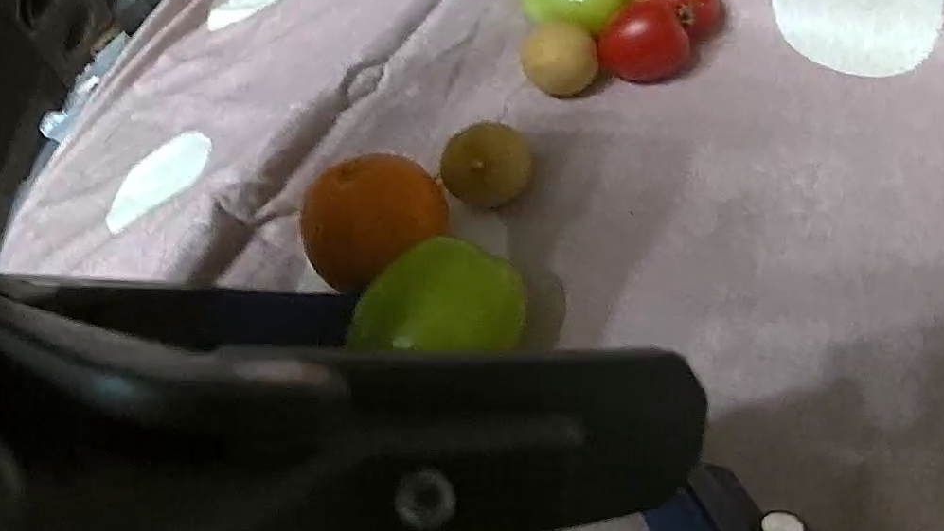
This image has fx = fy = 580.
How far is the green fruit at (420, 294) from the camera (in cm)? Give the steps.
Real span ≈ 3.7 cm
Endpoints: (364, 294), (525, 294)
Span in the image = 525 - 364 = 161 px
Distance from the camera = focal length * real span / span in the image = 580 * 3.7 / 161 = 13.3 cm
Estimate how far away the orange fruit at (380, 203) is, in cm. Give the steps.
Real span ≈ 4.0 cm
Endpoints: (306, 254), (427, 173)
Span in the image = sqrt((427 - 306)^2 + (254 - 173)^2) = 146 px
Distance from the camera = focal length * real span / span in the image = 580 * 4.0 / 146 = 15.9 cm
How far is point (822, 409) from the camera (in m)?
0.105
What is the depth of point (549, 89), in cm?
19.2
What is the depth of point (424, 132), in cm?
20.8
